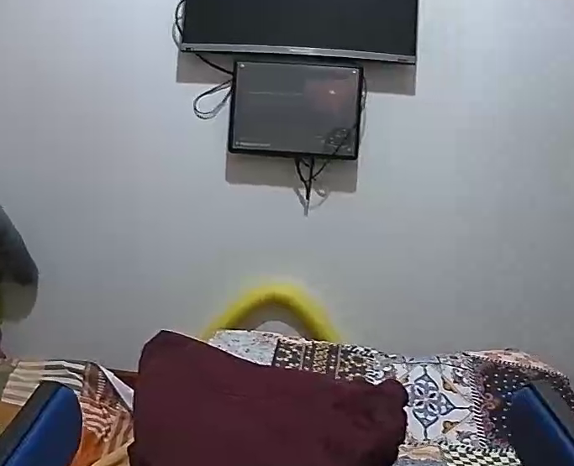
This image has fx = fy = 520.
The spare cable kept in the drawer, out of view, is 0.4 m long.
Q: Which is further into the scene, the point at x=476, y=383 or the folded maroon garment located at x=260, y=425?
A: Farther: the point at x=476, y=383
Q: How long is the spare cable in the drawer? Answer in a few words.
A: 0.4 m long
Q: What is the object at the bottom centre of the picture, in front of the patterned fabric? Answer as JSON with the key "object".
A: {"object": "dark maroon cloth item"}
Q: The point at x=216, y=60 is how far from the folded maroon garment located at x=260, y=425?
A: 1.32 m or so.
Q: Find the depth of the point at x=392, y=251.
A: 1.65 m, roughly.
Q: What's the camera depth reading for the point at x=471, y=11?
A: It's roughly 1.52 m from the lens.
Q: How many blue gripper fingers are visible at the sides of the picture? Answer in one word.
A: Two
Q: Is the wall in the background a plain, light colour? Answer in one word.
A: Yes
